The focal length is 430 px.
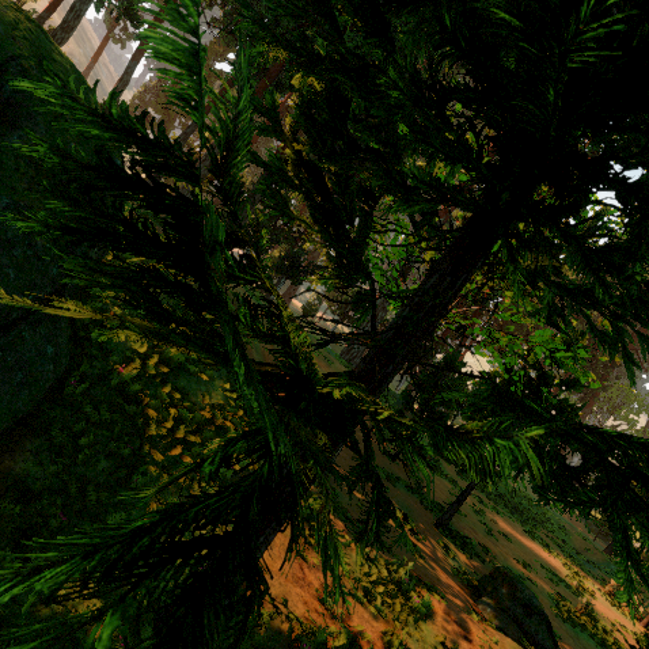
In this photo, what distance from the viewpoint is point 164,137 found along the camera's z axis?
4.06 feet

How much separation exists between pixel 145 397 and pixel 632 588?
711cm

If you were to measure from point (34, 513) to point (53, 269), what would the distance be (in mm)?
2931

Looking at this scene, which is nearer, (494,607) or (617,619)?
(494,607)

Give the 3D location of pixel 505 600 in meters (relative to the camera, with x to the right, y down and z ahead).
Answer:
(4.97, 7.59, 11.30)

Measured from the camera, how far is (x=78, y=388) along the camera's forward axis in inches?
248

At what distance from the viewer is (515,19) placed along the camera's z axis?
2.48 metres

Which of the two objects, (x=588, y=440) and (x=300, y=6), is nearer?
(x=588, y=440)

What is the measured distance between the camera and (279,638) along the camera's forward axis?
603 centimetres

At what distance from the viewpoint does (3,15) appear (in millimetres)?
5863

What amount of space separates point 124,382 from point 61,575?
630 centimetres

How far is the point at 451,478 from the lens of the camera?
84.4 feet

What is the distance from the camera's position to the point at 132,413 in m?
7.11

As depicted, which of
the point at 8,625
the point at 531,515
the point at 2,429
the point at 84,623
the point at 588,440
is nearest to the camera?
the point at 84,623

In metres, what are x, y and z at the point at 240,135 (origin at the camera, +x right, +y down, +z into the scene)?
(-0.35, -0.80, 1.91)

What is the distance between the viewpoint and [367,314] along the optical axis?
5.83m

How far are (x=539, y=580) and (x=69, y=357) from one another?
65.2ft

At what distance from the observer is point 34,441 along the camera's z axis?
223 inches

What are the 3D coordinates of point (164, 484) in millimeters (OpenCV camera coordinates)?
(-753, 763, 2054)

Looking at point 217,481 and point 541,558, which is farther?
point 541,558

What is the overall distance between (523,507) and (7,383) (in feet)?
110

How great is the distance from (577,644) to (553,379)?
28.9 feet

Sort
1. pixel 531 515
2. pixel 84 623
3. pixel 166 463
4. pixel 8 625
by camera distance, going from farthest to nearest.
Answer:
pixel 531 515 → pixel 166 463 → pixel 8 625 → pixel 84 623
